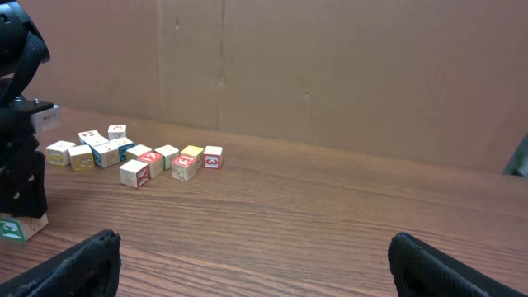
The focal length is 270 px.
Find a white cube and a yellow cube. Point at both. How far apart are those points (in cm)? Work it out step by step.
White cube: pixel (169, 152), depth ≈ 45.8 cm
Yellow cube: pixel (81, 156), depth ≈ 42.7 cm
Gap across the image ≈ 13.3 cm
Depth gap = 45.8 - 42.7 = 3.1 cm
Total distance = √(gap across the image² + depth gap²) = √(13.3² + 3.1²) = 13.7 cm
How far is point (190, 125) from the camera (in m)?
0.651
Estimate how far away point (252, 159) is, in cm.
53.1
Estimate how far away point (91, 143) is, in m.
0.456
